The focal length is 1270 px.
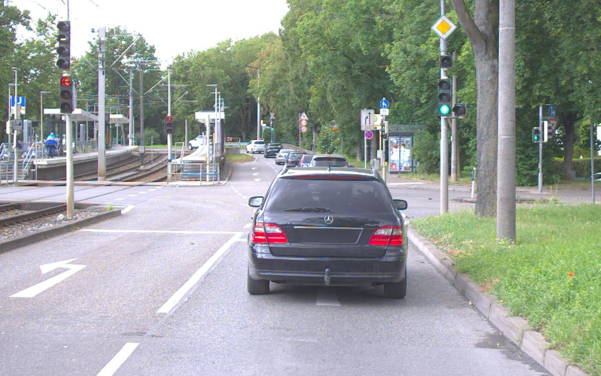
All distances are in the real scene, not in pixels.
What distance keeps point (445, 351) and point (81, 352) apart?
10.1ft

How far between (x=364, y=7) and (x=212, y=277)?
58.8 metres

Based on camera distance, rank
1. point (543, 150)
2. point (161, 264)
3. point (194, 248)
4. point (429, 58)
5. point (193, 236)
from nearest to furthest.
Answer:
point (161, 264) < point (194, 248) < point (193, 236) < point (543, 150) < point (429, 58)

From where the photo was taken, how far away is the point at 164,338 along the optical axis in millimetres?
10972

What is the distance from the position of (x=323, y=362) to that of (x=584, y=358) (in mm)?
2104

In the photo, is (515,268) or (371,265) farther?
(515,268)

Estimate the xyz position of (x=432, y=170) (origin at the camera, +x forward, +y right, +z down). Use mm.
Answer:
(68241, 7101, -946)

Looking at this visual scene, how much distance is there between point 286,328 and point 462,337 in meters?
1.64

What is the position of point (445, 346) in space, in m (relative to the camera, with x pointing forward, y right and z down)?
(11.17, 1.28, 1.39)

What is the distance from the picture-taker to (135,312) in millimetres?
12717

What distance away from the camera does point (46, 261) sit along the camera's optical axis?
1819 cm

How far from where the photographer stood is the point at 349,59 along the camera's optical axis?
7636cm

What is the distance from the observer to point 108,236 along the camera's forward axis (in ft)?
76.7

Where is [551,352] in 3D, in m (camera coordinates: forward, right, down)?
(9.90, 1.96, 1.28)

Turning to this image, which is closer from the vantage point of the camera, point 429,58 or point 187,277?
point 187,277

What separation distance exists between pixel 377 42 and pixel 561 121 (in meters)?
22.2

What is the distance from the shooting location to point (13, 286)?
14.8m

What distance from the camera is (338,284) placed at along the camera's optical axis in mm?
12770

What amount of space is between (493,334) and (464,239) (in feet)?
28.3

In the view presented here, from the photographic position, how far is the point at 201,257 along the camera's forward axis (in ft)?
62.9

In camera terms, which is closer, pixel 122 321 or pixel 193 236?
pixel 122 321

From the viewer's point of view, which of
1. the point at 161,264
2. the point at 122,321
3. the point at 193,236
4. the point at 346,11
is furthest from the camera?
the point at 346,11

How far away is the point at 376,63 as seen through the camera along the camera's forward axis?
253 feet
